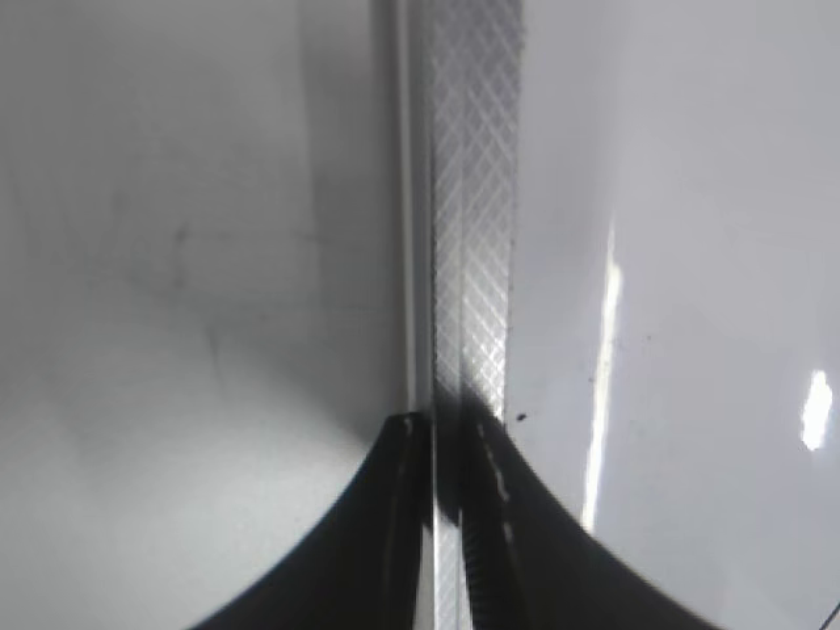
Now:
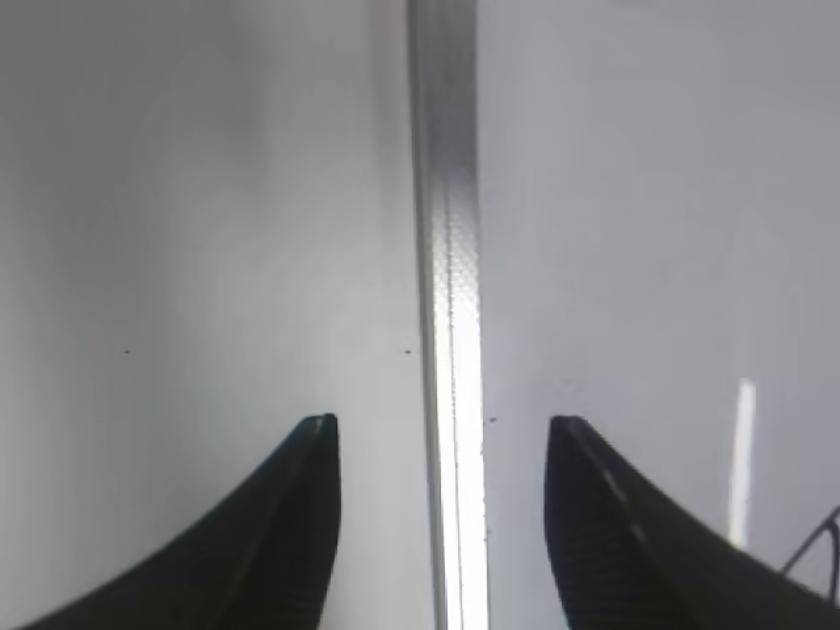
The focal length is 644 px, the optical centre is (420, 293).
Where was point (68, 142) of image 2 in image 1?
out of view
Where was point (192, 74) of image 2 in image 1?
out of view
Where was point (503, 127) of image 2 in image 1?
out of view
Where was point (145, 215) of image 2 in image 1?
out of view
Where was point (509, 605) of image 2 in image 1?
out of view
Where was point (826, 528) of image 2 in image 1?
out of view
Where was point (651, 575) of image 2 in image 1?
on the gripper
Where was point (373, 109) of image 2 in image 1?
out of view
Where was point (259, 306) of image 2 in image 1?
out of view
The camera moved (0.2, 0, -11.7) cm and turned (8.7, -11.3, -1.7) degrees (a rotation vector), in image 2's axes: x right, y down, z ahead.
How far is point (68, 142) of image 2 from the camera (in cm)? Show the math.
Same point in image 1: out of view, so can't triangulate
Depth by eye ≈ 19.9 cm
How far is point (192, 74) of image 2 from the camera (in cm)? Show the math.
Same point in image 1: out of view, so can't triangulate
Depth by eye ≈ 20.1 cm
